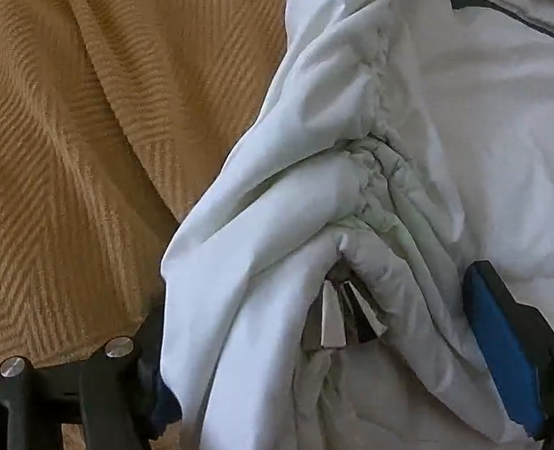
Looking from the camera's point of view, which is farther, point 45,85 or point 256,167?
point 45,85

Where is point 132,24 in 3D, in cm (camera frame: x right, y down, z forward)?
(-5.9, -7.4, 13.5)

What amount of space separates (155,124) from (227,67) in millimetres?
35

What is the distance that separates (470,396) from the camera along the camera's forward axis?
0.117 meters

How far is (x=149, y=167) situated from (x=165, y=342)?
0.200ft

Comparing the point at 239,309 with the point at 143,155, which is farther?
the point at 143,155

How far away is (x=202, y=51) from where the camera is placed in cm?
13.9

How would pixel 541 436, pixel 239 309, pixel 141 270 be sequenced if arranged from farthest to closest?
pixel 141 270 → pixel 239 309 → pixel 541 436

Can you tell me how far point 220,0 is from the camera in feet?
0.474

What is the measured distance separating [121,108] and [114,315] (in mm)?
68

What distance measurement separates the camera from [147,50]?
13.4 centimetres

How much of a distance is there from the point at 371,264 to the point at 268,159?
36mm

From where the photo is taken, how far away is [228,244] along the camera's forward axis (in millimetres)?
89

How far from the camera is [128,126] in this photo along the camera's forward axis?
0.415ft

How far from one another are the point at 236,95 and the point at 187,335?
8.8 centimetres

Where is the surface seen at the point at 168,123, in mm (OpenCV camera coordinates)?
(-37, -33, 130)

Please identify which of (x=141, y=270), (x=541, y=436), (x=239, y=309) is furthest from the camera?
(x=141, y=270)

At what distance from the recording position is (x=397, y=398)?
128mm

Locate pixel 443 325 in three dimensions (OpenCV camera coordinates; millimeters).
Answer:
(49, 32, 113)

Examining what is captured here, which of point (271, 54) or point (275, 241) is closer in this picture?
point (275, 241)

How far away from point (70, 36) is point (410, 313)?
15.3 cm

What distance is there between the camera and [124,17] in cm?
13.5

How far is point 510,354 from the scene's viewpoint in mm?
79
